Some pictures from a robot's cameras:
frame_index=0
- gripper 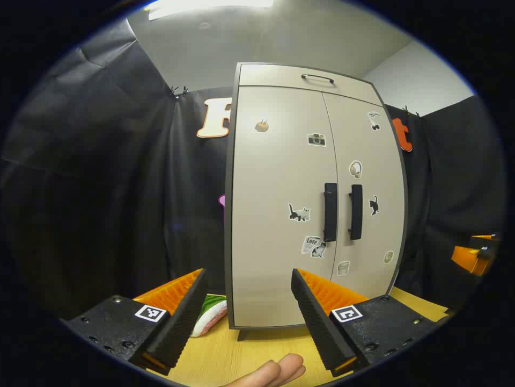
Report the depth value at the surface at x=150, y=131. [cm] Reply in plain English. The depth is 61.2 centimetres.
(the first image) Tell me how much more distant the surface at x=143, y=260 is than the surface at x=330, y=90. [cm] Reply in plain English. Depth difference is 14.5 centimetres.
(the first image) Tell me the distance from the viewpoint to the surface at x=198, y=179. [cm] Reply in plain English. Approximately 77.1 centimetres.
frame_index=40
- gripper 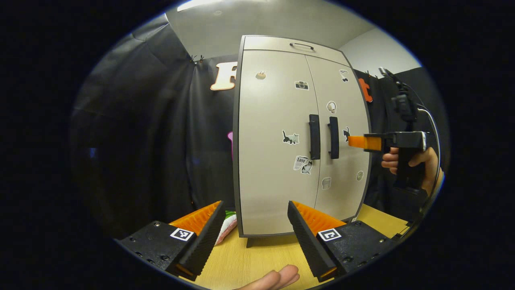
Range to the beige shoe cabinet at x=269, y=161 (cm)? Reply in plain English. The beige shoe cabinet at x=269, y=161 sits about 35.5 centimetres away.
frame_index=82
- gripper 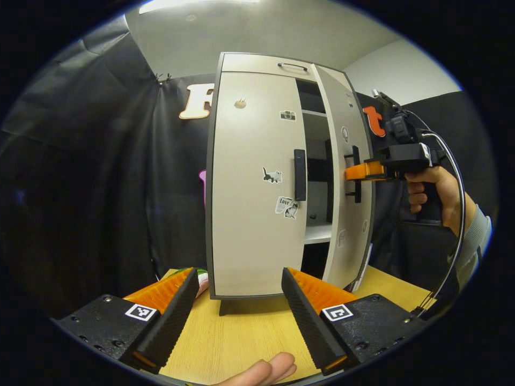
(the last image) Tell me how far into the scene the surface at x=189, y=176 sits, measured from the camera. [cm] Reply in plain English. Approximately 78.3 centimetres.
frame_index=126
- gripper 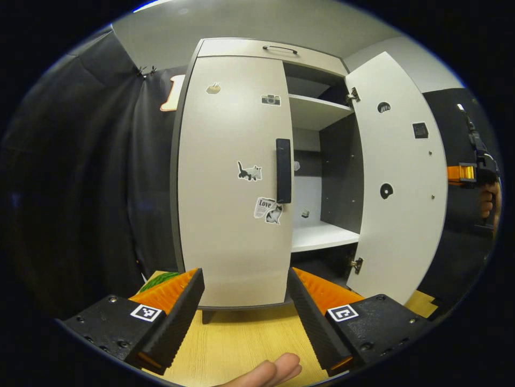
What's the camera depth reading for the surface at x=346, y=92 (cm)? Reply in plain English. 41.7 centimetres or so.
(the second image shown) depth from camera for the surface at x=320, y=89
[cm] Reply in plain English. Maybe 36.1 centimetres.
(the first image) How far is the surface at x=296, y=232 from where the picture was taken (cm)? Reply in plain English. 36.3 centimetres from the camera.
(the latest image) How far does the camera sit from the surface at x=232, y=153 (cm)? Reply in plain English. Depth: 33.7 centimetres.
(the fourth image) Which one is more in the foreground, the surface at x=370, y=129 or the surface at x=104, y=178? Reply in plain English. The surface at x=370, y=129 is closest.
